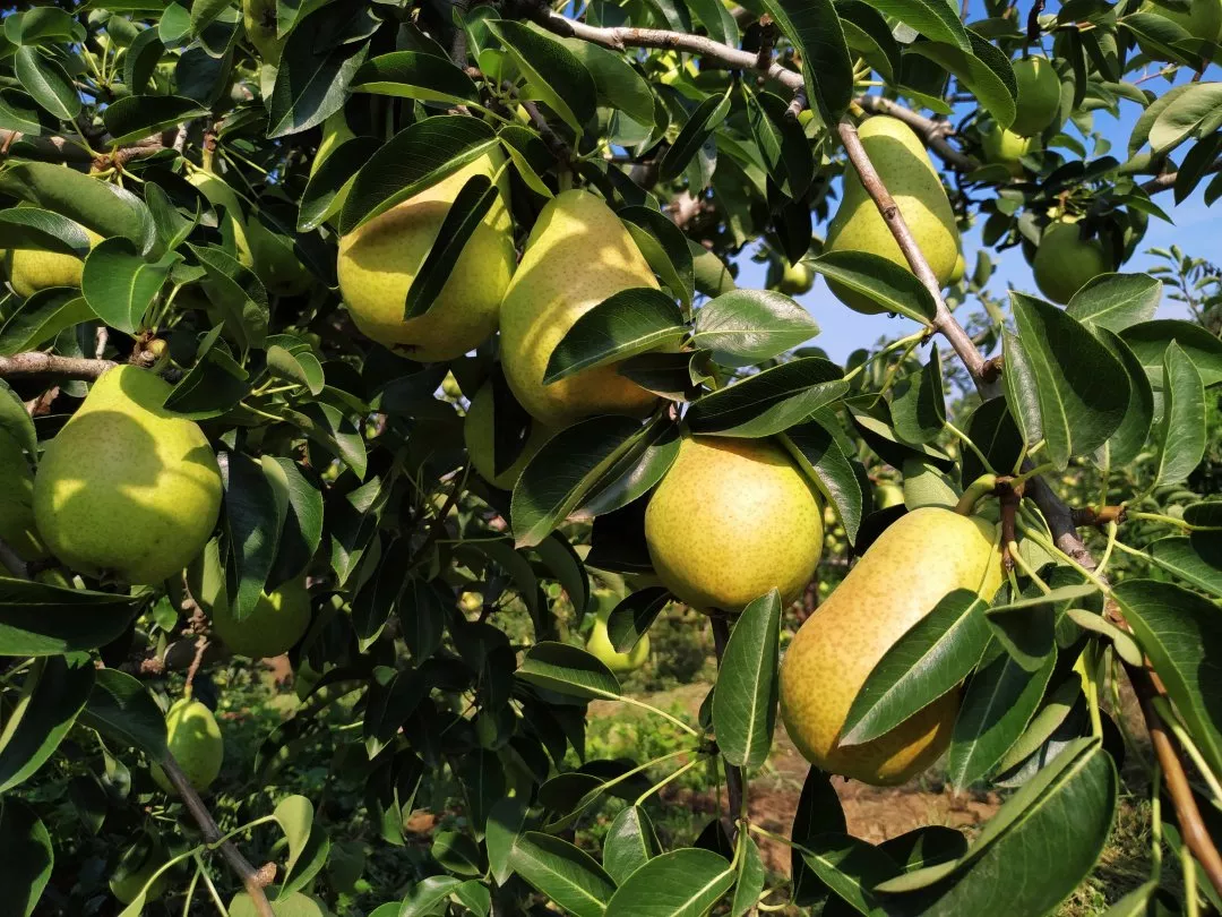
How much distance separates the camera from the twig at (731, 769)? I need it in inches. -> Roughly 20.5 inches
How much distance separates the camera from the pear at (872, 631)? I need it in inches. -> Roughly 17.8 inches
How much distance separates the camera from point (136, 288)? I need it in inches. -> Roughly 20.4 inches
